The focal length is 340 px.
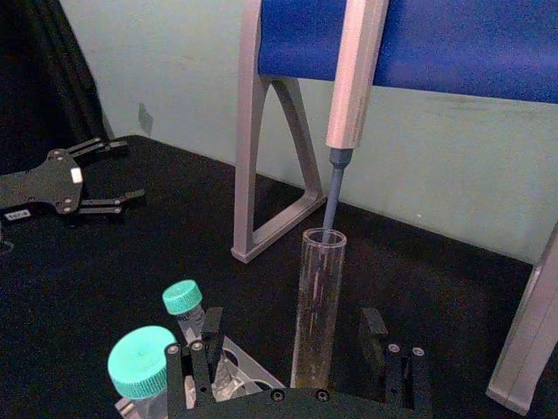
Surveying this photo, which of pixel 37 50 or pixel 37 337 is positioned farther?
pixel 37 50

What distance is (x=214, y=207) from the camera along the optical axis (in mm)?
518

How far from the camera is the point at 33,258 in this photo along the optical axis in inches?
17.90

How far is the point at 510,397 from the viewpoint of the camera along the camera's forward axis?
243 millimetres

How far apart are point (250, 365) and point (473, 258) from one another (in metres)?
0.284

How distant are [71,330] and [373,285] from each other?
0.314 metres

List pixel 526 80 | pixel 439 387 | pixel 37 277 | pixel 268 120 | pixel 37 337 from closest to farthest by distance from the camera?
pixel 526 80 → pixel 439 387 → pixel 37 337 → pixel 37 277 → pixel 268 120

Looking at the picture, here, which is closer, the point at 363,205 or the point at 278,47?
the point at 278,47

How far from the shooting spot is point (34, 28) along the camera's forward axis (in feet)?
2.491

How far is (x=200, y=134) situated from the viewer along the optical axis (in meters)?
0.671

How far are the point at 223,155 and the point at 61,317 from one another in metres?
0.382

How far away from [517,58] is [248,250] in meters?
0.303

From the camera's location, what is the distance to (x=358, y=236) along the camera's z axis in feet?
1.399

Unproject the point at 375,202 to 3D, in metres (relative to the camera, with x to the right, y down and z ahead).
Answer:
(0.133, -0.010, 0.463)

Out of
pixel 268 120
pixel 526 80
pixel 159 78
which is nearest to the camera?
pixel 526 80

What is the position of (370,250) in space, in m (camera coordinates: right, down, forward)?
(0.110, 0.048, 0.403)

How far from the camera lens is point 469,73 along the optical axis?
0.697ft

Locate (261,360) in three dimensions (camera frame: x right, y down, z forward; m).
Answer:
(-0.014, 0.130, 0.295)

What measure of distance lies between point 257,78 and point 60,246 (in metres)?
0.361

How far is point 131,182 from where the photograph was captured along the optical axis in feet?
2.032

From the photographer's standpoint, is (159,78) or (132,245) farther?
(159,78)

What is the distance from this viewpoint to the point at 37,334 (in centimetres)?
34.6

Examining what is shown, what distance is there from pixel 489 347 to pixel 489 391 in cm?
4.6
